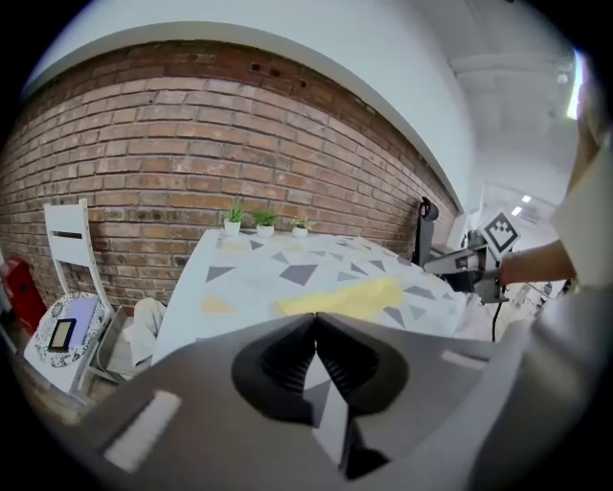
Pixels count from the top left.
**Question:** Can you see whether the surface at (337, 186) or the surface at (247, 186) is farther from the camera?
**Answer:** The surface at (337, 186)

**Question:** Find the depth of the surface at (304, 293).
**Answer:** About 26.5cm

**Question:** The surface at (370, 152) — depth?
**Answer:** About 64.0cm

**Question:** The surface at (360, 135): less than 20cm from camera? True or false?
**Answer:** False

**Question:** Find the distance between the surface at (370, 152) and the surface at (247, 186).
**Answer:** About 62.2cm

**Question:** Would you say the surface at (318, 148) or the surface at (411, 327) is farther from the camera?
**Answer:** The surface at (318, 148)

